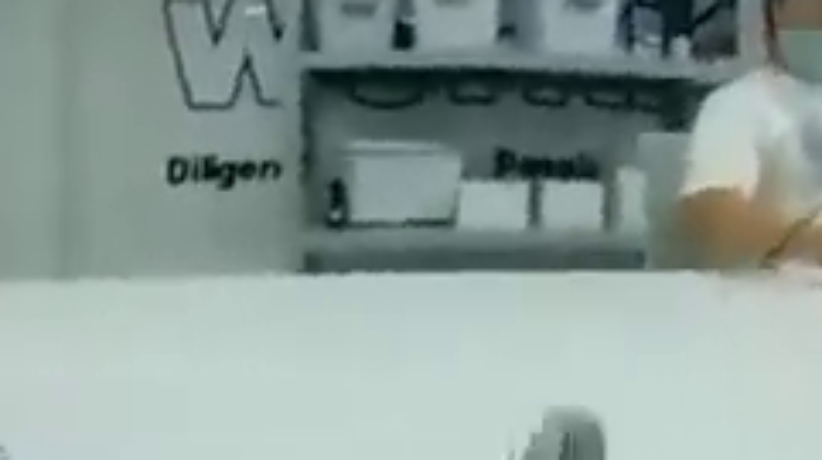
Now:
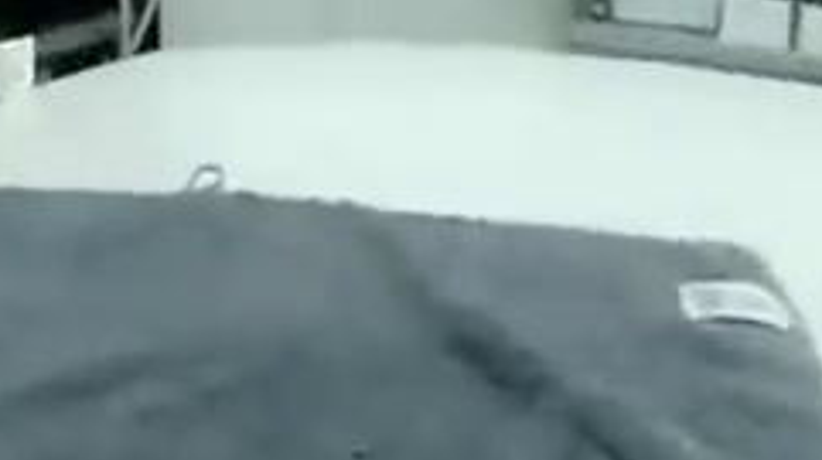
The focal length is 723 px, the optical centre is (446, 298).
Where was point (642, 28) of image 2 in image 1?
[379, 229]
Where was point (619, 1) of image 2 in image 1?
[354, 204]
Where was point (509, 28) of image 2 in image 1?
[249, 243]
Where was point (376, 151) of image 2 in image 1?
[18, 424]
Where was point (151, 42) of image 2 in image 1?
out of view
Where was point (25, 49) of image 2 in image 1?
out of view
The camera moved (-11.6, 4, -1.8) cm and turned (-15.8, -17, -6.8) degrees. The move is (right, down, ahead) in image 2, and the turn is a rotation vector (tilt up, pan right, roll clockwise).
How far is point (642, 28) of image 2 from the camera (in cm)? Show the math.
Same point in image 1: (379, 229)
Lens distortion: too large to triangulate
Depth by eye ≈ 215.3 cm
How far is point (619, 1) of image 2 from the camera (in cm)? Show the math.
Same point in image 1: (354, 204)
Lens distortion: too large to triangulate
Depth by eye ≈ 223.5 cm
